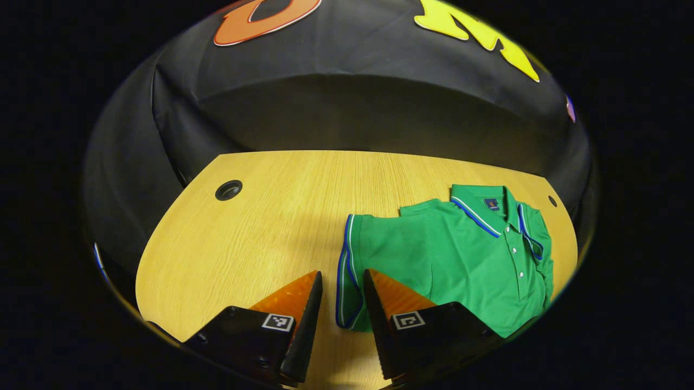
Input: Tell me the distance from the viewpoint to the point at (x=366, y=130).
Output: approximately 29.5 cm
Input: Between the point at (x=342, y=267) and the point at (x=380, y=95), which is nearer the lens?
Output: the point at (x=342, y=267)
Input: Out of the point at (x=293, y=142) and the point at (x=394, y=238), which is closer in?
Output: the point at (x=394, y=238)
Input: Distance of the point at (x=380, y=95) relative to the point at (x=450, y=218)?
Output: approximately 24.1 cm
